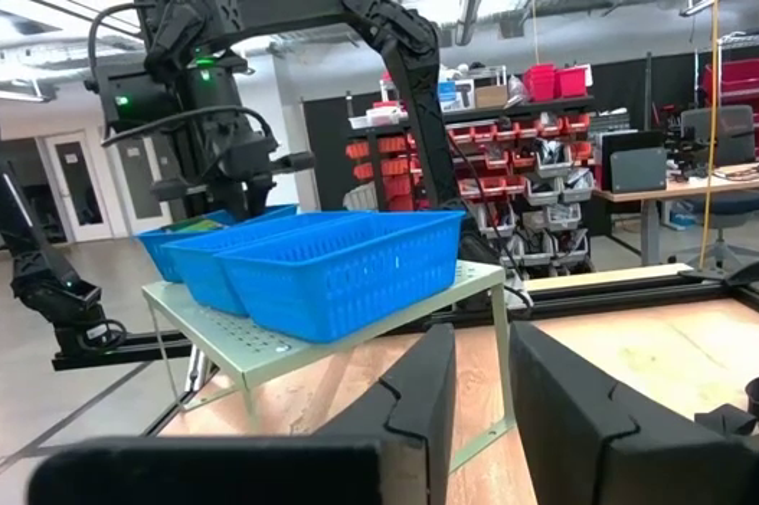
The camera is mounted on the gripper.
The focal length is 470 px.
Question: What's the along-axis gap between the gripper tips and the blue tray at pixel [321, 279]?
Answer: 14.5 centimeters.

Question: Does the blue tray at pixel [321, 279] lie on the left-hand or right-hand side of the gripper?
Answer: Left.

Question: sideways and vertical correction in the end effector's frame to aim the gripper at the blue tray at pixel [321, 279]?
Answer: 7.4 centimeters to the left; 4.6 centimeters down.

